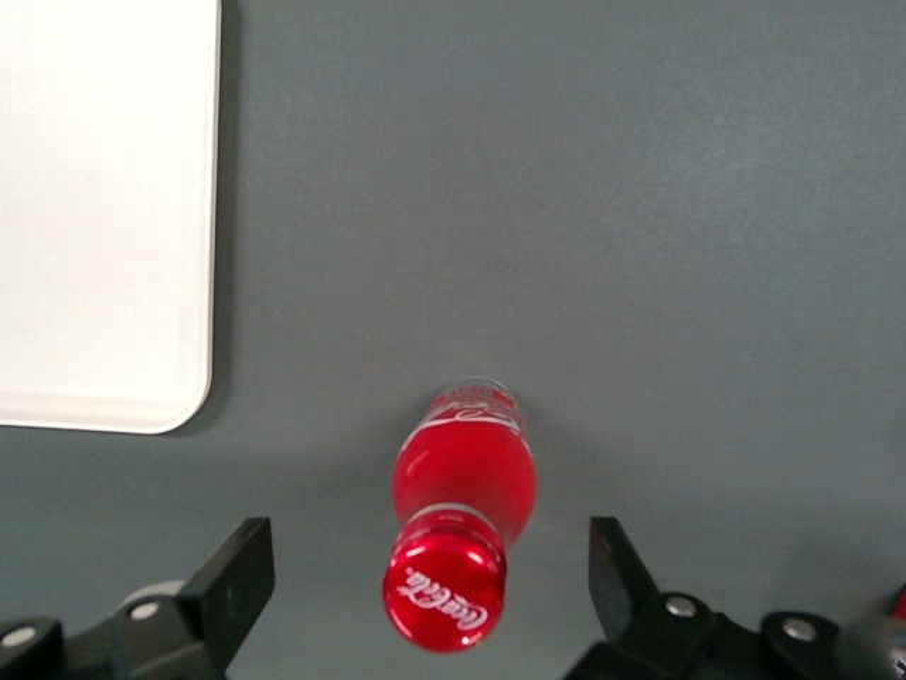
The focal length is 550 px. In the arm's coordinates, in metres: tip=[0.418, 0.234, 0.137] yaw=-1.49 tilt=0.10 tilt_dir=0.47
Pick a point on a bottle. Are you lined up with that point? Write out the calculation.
Bottle: at (462, 536)
Spot straight below the gripper: (425, 528)
Error right in the image ~ 0.011 m
Error up in the image ~ 0.005 m
Image right, in the arm's axes = (cos(yaw), sin(yaw)) = (cos(-1.49), sin(-1.49)) = (0.081, -0.997)
Image up, in the arm's axes = (-sin(yaw), cos(yaw)) = (0.997, 0.081)
Move = error right * image right + error up * image up = 0.011 * (0.081, -0.997) + 0.005 * (0.997, 0.081) = (0.006, -0.011) m
New position = tip + move = (0.418, 0.234) + (0.006, -0.011) = (0.424, 0.223) m
Distance to move = sqrt(0.006**2 + (-0.011)**2) = 0.013 m
Lined up (within 0.02 m)? 0.013 < 0.02, so yes
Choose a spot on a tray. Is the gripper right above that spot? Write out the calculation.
Tray: at (98, 214)
Spot straight below the gripper: (425, 528)
Error right in the image ~ -0.192 m
Error up in the image ~ 0.122 m
Image right, in the arm's axes = (cos(yaw), sin(yaw)) = (cos(-1.49), sin(-1.49)) = (0.081, -0.997)
Image up, in the arm's axes = (-sin(yaw), cos(yaw)) = (0.997, 0.081)
Move = error right * image right + error up * image up = -0.192 * (0.081, -0.997) + 0.122 * (0.997, 0.081) = (0.106, 0.201) m
New position = tip + move = (0.418, 0.234) + (0.106, 0.201) = (0.524, 0.435) m
Distance to move = sqrt(0.106**2 + 0.201**2) = 0.227 m
Lined up (within 0.02 m)? 0.227 >= 0.02, so no
